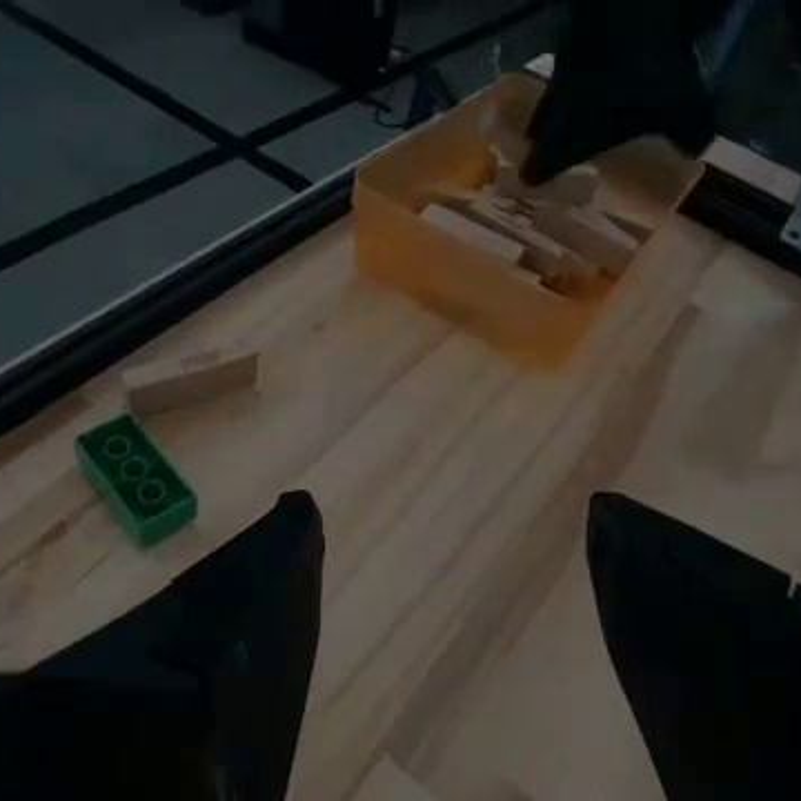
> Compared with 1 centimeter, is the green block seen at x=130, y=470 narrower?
No.
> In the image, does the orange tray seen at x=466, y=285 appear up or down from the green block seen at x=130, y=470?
up
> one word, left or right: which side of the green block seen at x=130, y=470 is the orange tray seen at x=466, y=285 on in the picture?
right
